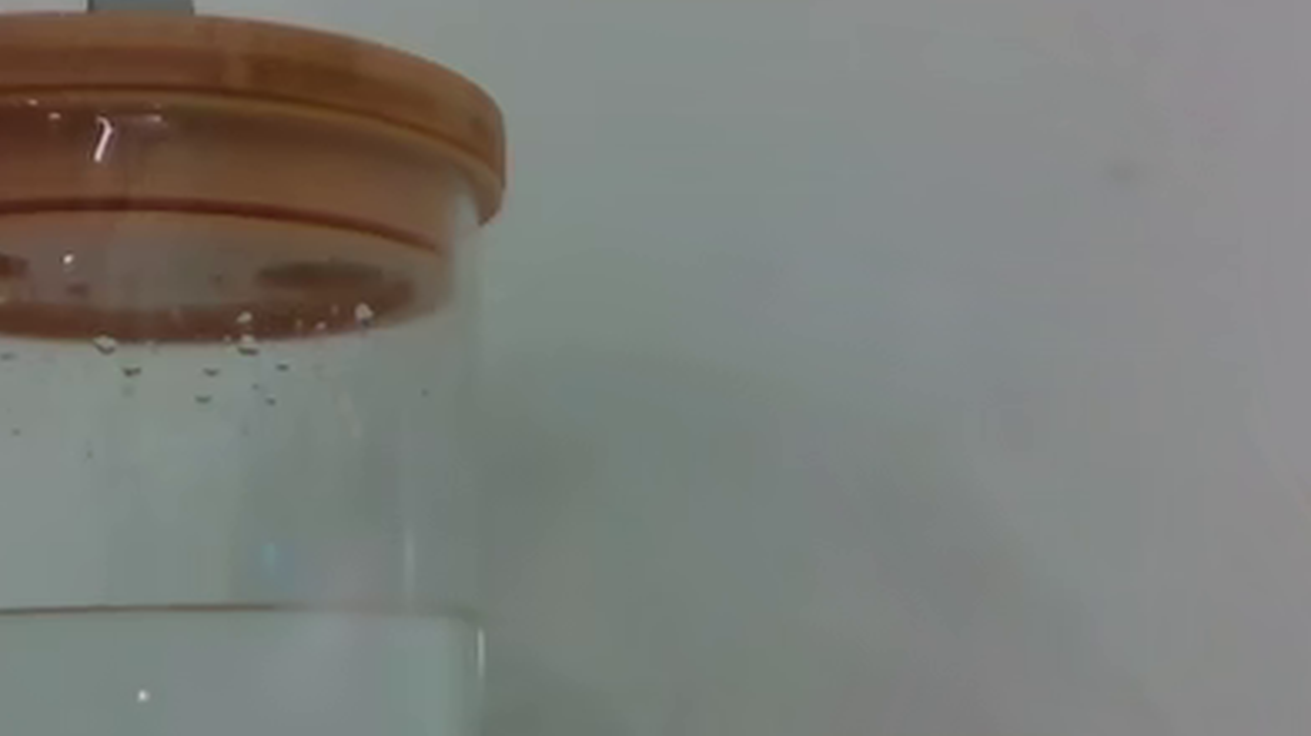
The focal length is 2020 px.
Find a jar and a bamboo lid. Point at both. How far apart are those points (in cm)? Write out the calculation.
Jar: at (108, 416), depth ≈ 36.6 cm
Bamboo lid: at (132, 175), depth ≈ 36.0 cm
Gap in the image plane ≈ 4.2 cm
Depth gap = 36.6 - 36.0 = 0.6 cm
Total distance = √(gap in the image plane² + depth gap²) = √(4.2² + 0.6²) = 4.2 cm
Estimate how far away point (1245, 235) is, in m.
0.414
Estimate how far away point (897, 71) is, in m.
0.458
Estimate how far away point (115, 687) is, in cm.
36.0
